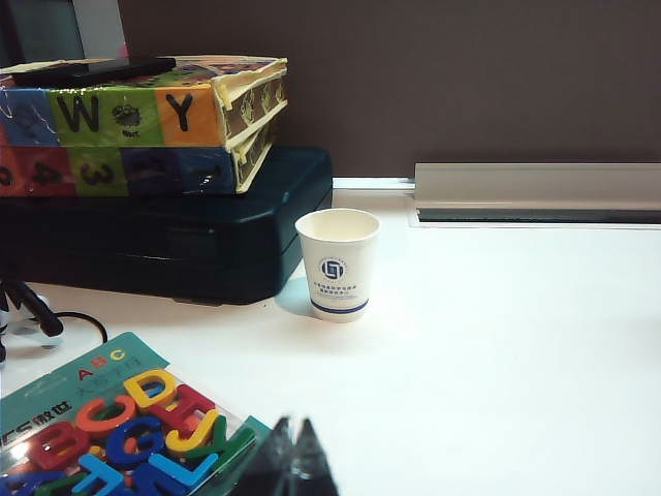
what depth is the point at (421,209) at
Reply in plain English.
The camera is 0.675 metres from the point at (421,209).
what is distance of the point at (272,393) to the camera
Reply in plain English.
About 0.342 metres.
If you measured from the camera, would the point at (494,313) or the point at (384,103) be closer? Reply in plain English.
Should be the point at (494,313).
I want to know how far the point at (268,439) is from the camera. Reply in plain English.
0.271 metres or so.
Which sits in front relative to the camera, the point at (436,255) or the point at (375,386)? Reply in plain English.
That would be the point at (375,386).
